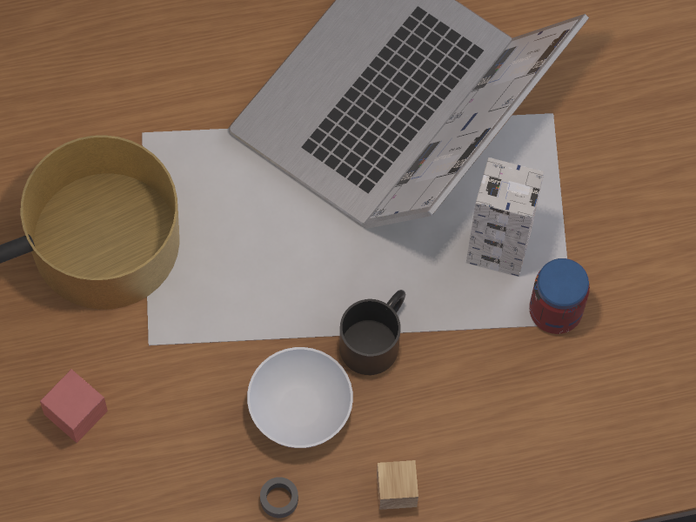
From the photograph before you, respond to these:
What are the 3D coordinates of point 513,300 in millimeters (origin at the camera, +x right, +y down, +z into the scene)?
(217, 52, 3285)

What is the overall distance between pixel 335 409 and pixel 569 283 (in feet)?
1.113

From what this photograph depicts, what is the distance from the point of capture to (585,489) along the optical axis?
10.485 ft

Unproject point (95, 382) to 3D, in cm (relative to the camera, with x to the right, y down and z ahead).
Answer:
(-32.5, 15.6, 323.8)

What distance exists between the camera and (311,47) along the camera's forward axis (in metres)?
3.400

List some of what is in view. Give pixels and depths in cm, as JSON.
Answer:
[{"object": "block", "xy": [74, 405], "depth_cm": 316.6}, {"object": "pot", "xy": [99, 222], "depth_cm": 331.2}]

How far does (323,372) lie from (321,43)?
47.1 cm

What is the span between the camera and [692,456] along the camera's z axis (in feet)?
10.543

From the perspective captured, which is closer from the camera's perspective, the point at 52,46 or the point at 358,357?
the point at 358,357

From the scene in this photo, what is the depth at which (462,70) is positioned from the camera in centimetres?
339.0

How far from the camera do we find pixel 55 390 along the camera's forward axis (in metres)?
3.173

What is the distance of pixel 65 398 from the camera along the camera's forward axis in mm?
3170

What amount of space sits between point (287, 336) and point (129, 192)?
29.0 centimetres

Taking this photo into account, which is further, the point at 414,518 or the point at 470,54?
the point at 470,54

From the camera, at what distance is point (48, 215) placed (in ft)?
10.875

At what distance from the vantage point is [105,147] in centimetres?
326.3

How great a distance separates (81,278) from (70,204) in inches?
7.36
